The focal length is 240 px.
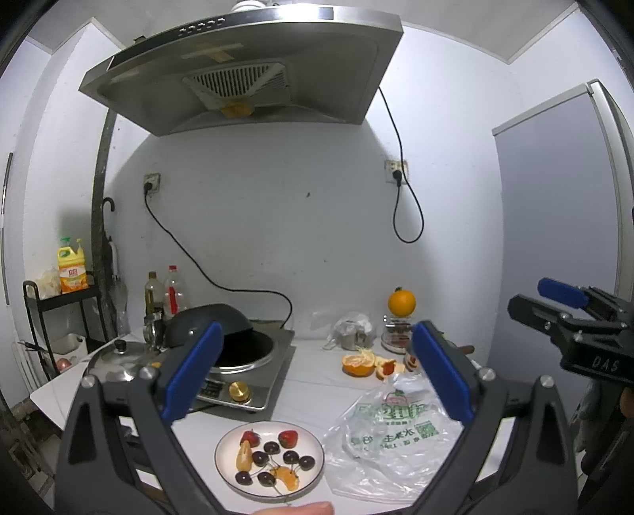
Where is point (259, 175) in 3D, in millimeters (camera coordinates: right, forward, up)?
(-206, 851, 297)

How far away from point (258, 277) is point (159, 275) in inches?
17.43

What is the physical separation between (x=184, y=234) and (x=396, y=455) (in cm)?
97.2

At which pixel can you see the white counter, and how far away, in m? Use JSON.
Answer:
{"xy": [313, 380], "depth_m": 0.602}

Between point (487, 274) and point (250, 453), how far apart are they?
3.572 ft

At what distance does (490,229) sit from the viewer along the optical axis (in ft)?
2.865

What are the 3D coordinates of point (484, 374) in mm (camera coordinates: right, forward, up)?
(61, 64, -43)

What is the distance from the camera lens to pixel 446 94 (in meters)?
0.829

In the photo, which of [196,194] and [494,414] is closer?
[494,414]

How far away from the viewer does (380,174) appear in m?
0.856

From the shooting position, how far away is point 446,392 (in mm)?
73

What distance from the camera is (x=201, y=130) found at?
83.4 centimetres

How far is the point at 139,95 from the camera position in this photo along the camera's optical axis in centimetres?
49.6

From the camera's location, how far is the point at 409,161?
0.854 metres

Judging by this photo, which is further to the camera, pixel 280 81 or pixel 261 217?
pixel 261 217

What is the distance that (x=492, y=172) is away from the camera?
85.7 cm

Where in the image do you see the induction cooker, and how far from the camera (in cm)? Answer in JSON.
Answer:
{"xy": [254, 380], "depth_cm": 47.0}

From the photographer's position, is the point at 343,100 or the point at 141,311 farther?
the point at 141,311

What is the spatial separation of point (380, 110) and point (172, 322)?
1076 mm
